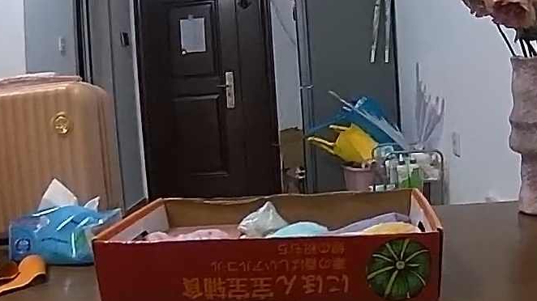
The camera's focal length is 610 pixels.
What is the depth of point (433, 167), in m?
2.311
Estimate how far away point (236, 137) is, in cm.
507.5
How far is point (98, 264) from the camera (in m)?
0.554
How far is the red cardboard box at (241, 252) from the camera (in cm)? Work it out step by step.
Real span ≈ 31.7 cm
Edges: (94, 256), (441, 247)
Span in pixels = √((441 - 94)² + (256 - 247)²) = 347 px
Depth = focal length × real span / span in pixels = 610 × 31.7 / 347 = 55.7 cm
